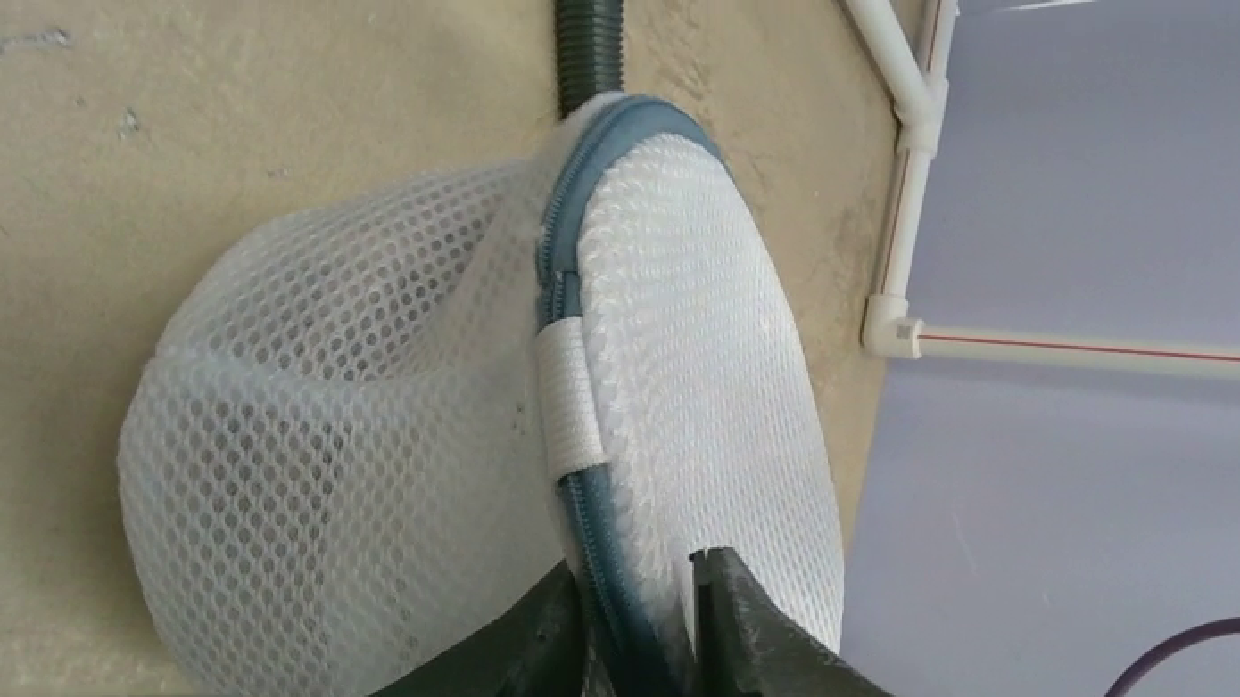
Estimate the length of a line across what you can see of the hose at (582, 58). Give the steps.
Actual size ≈ 2.5 cm
Edge pixels: (557, 58), (621, 58)
Size in the image = 621 − 557 = 64 px
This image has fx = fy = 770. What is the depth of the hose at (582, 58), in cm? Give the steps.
Distance from the camera = focal length × actual size / size in the image = 770 × 2.5 / 64 = 30.1 cm
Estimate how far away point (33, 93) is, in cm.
16.6
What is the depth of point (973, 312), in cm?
73.2
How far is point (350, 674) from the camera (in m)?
0.15
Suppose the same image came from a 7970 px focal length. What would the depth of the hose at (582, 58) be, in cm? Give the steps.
Distance from the camera = focal length × actual size / size in the image = 7970 × 2.5 / 64 = 311.3 cm
